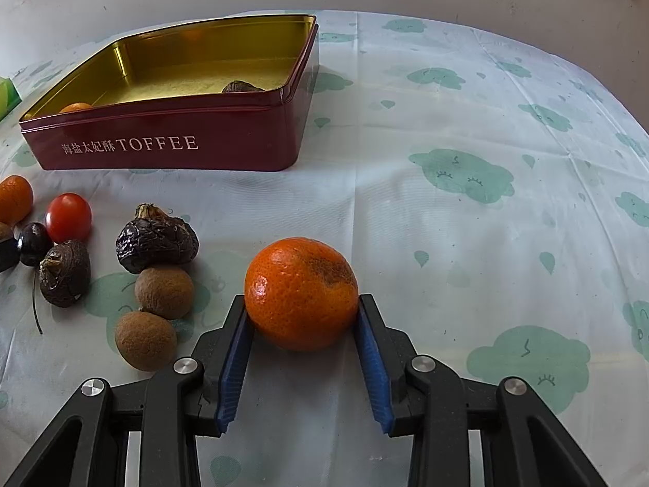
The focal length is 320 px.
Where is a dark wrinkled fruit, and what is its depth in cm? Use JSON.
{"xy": [156, 237], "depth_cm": 11.8}
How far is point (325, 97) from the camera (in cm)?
23.9
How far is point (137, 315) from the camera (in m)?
0.109
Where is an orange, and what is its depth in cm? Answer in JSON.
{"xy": [300, 287], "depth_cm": 9.8}
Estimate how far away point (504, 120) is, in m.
0.222
